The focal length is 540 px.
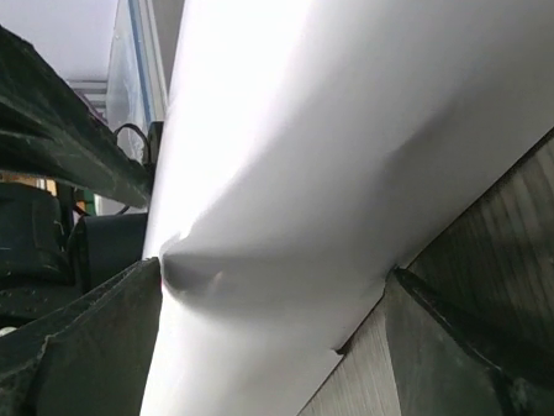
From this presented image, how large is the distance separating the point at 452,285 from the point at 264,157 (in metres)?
0.065

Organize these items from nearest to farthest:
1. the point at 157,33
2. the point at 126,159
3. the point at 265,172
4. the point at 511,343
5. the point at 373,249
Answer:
the point at 511,343, the point at 265,172, the point at 373,249, the point at 126,159, the point at 157,33

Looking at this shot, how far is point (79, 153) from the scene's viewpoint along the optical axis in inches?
5.96

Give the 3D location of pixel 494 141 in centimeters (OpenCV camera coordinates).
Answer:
(4.4, -1.4, 10.8)

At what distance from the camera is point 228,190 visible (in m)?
0.118

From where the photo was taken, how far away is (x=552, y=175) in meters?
0.111

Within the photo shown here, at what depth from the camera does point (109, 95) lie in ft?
2.240

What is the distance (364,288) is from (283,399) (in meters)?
0.072

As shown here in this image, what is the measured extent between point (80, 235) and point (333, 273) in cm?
28.7

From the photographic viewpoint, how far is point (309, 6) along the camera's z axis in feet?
0.289

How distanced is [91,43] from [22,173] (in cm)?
54.1

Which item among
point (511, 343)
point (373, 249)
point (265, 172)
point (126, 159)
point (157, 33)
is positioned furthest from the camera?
point (157, 33)

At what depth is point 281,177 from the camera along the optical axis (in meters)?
0.113

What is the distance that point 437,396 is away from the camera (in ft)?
0.324

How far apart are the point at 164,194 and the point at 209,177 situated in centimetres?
2.3

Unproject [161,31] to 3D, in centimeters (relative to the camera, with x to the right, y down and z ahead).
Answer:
(-9.2, -14.0, 42.4)

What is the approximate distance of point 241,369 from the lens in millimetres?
172

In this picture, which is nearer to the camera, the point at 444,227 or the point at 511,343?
the point at 511,343

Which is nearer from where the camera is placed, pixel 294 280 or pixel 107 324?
pixel 107 324

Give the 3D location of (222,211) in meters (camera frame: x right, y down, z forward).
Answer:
(-0.012, 0.001, 0.122)

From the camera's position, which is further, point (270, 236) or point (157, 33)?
point (157, 33)

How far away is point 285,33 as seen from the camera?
0.093m
